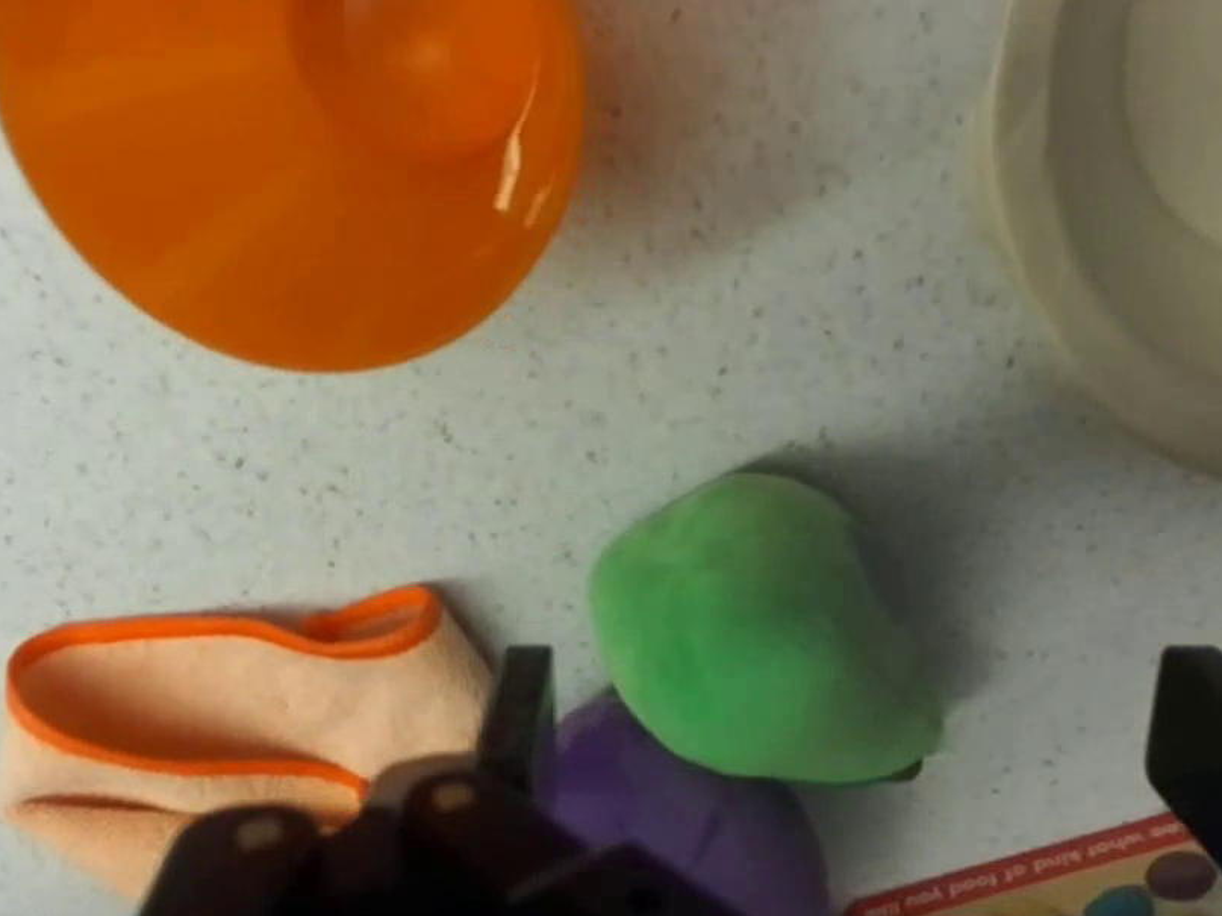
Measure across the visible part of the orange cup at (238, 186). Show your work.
Real span ≈ 7.5 cm
Endpoints: (29, 186), (573, 186)
Apparent span = 573 - 29 = 544 px
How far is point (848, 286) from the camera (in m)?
0.230
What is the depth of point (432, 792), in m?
0.115
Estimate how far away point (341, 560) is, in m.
0.271
